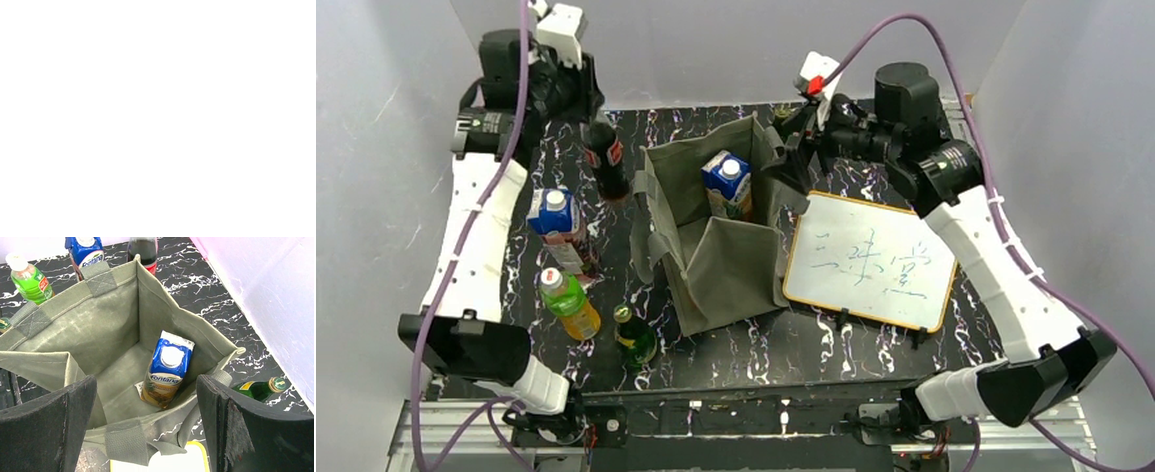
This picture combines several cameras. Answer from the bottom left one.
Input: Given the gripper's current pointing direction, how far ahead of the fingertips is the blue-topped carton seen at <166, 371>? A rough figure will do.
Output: ~9cm
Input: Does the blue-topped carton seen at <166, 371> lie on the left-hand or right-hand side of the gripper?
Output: right
